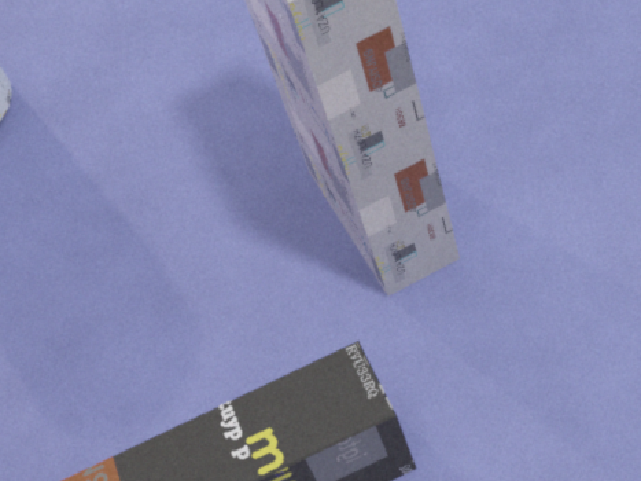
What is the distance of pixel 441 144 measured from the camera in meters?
0.583

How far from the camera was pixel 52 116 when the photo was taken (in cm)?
65.7

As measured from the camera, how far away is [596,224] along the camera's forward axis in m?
0.537

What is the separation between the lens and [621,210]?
0.538 meters

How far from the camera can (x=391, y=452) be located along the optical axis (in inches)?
18.58

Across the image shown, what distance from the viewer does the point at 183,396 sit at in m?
0.533

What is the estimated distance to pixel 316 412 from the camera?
46.1 cm

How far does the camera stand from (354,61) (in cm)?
43.0

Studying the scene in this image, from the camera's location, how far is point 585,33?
60.3 centimetres
